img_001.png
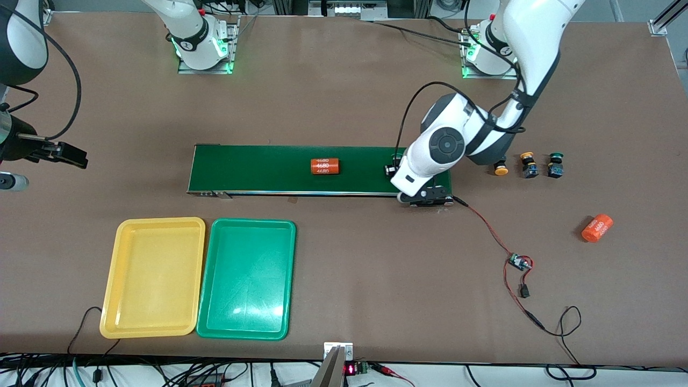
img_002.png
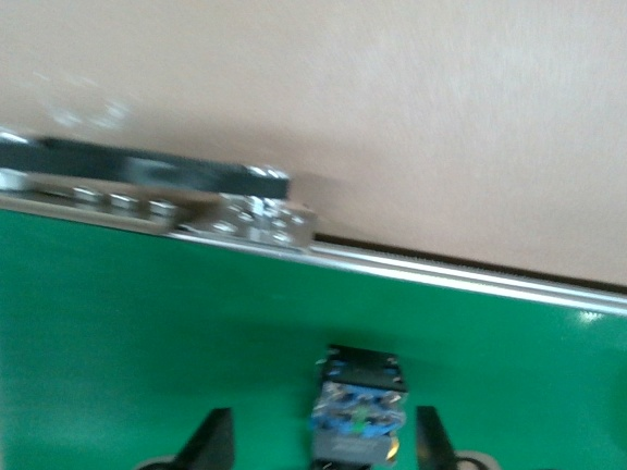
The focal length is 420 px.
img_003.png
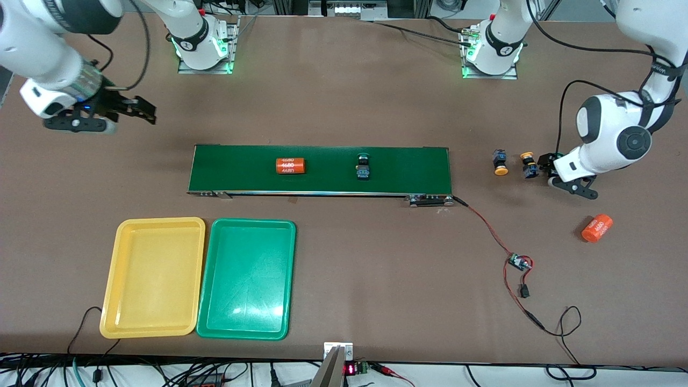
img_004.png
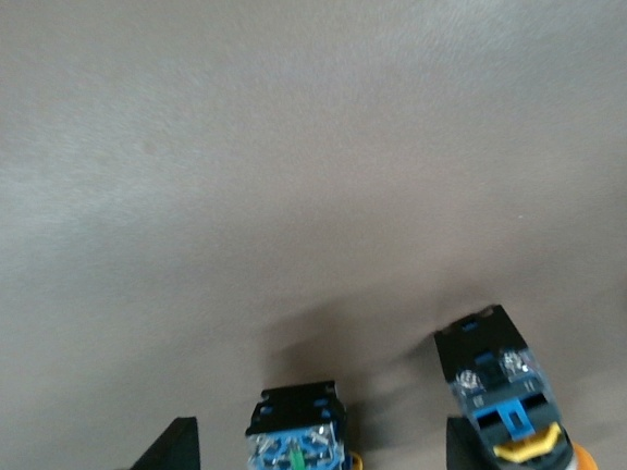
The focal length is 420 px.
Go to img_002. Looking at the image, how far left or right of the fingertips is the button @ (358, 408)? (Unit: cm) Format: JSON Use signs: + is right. {"right_cm": 1.3}
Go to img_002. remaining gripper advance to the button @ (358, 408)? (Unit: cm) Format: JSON {"estimate_cm": 0.6}
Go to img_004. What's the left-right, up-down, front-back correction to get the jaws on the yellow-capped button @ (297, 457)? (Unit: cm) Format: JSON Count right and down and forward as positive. {"right_cm": -1.0, "down_cm": 0.9, "forward_cm": -0.7}
